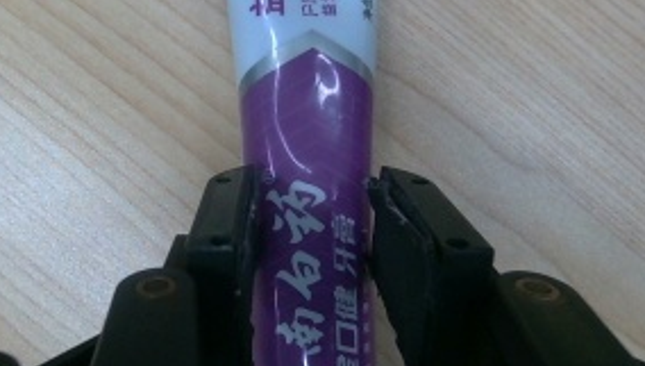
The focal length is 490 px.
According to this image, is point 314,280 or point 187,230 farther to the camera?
point 187,230

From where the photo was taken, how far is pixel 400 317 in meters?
0.087

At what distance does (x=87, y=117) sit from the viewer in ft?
0.411

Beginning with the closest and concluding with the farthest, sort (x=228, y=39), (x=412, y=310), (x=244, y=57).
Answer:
(x=412, y=310) < (x=244, y=57) < (x=228, y=39)

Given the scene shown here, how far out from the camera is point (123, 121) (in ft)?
0.416

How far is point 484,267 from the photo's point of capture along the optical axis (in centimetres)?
7.6

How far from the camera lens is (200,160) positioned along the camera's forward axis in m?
0.130

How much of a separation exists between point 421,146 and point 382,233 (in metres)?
0.052

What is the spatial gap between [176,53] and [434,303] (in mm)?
93

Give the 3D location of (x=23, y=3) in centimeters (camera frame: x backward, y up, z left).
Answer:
(-12.3, 4.8, 8.0)

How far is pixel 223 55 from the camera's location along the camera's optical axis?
0.428ft

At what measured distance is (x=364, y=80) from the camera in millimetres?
104

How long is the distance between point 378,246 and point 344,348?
0.065 feet

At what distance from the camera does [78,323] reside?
12.5 centimetres

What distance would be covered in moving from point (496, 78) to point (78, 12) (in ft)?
0.375

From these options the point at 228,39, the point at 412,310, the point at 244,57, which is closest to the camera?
the point at 412,310

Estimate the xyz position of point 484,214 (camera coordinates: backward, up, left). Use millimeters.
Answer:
(-140, -9, -44)

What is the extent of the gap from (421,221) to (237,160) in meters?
0.063

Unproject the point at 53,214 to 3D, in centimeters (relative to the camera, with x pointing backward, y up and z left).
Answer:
(-12.4, -0.9, 7.2)

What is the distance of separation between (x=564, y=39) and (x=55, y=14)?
0.138 meters

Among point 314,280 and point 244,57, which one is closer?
point 314,280

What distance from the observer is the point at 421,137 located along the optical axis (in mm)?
138
